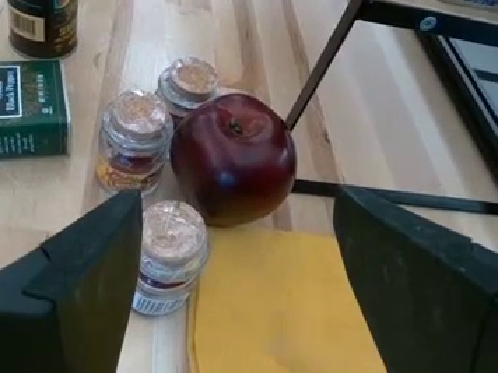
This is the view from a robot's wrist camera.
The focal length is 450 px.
<question>Viewed from the camera, which direction does the small cork-topped jar located at (x=136, y=122) move if it trades places with the dark red apple located at (x=232, y=155): left or right?</question>
<answer>Right</answer>
<question>If you extend the line from the dark red apple located at (x=232, y=155) through the small cork-topped jar located at (x=136, y=122) beyond the small cork-topped jar located at (x=136, y=122), does it keep heading left or right horizontally?</question>
<answer>Left</answer>
